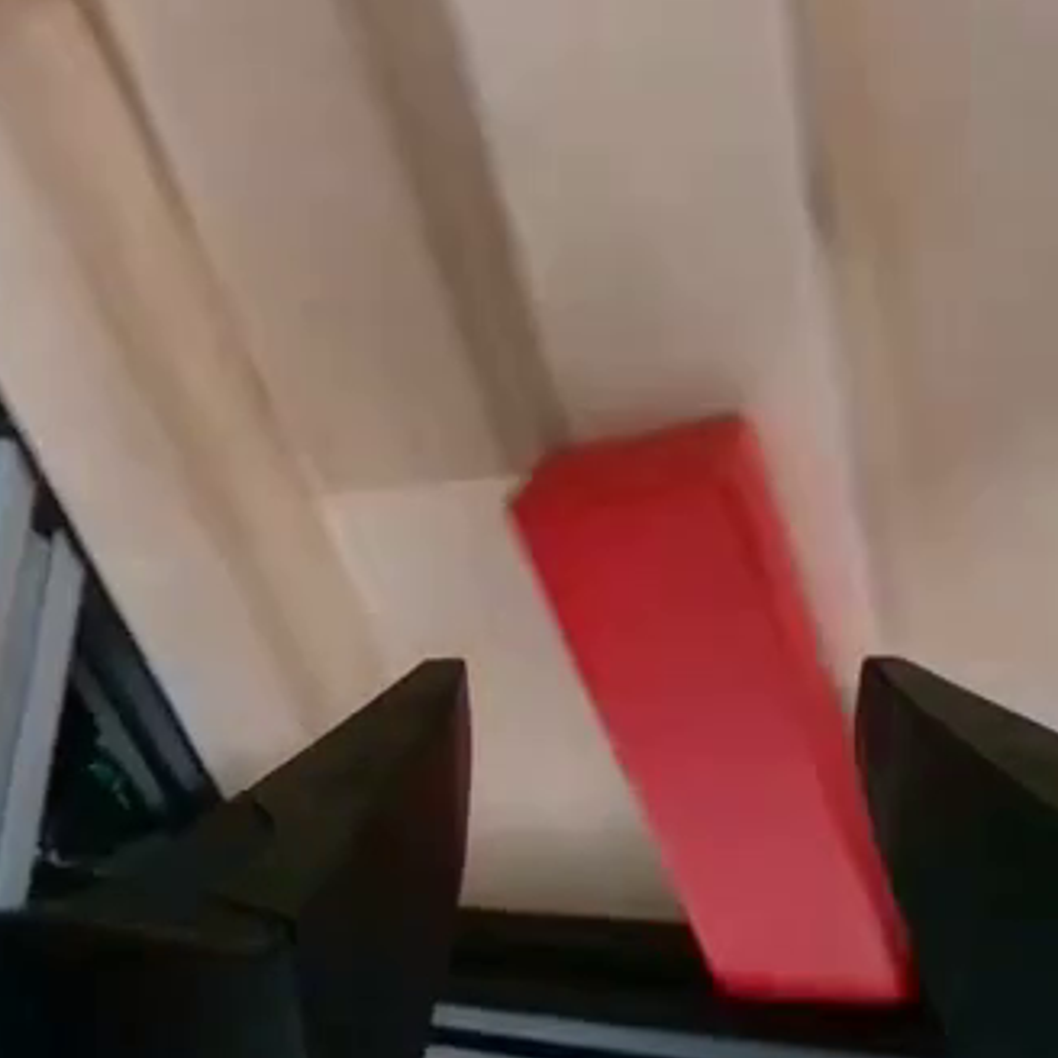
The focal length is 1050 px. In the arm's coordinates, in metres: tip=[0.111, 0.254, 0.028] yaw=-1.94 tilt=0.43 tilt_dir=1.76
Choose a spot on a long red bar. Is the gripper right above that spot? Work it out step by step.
Long red bar: at (711, 708)
Where the gripper would land: (733, 579)
Gap right in the picture ≈ -0.001 m
Gap up in the picture ≈ -0.022 m
Picture right, in the arm's axes = (cos(yaw), sin(yaw)) = (cos(-1.94), sin(-1.94)) = (-0.361, -0.933)
Picture up, in the arm's axes = (-sin(yaw), cos(yaw)) = (0.933, -0.361)
Move = gap right · picture right + gap up · picture up = -0.001 · (-0.361, -0.933) + (-0.022) · (0.933, -0.361) = (-0.020, 0.009) m
New position = tip + move = (0.111, 0.254) + (-0.020, 0.009) = (0.091, 0.263) m
Length of the move = √((-0.020)² + 0.009²) = 0.022 m
Lined up (within 0.02 m)? 0.022 ≥ 0.02, so no
